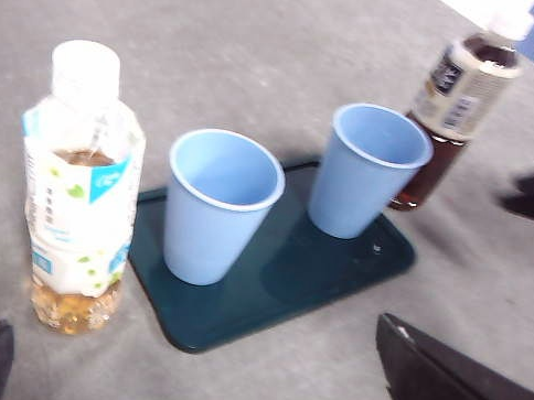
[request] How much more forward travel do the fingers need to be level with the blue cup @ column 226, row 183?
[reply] Estimated 28.1 centimetres.
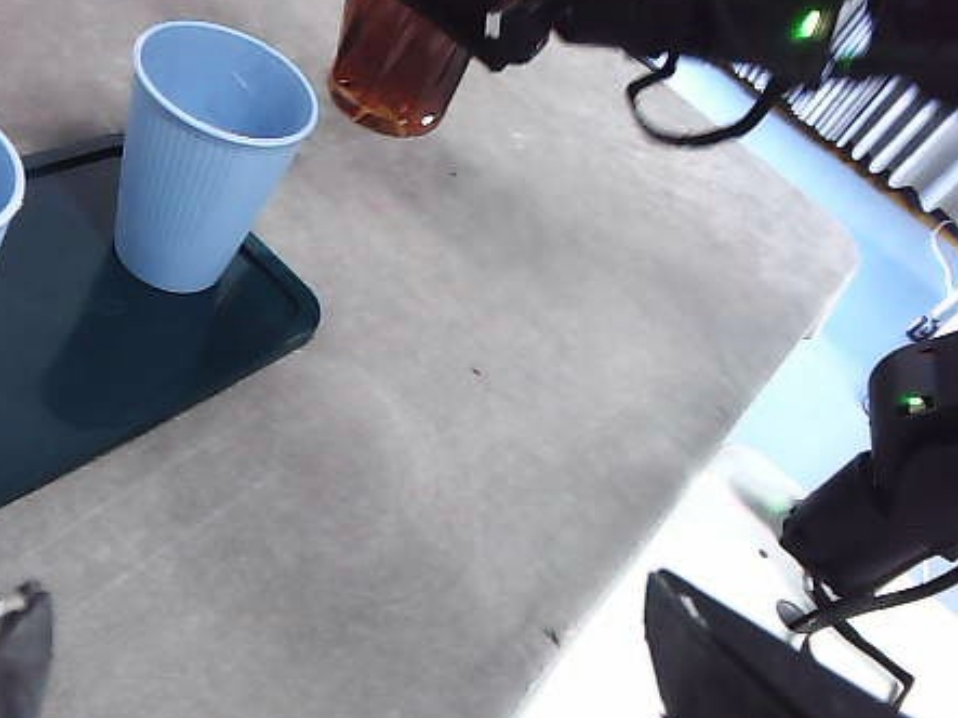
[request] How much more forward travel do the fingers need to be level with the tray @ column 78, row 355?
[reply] Estimated 30.4 centimetres.
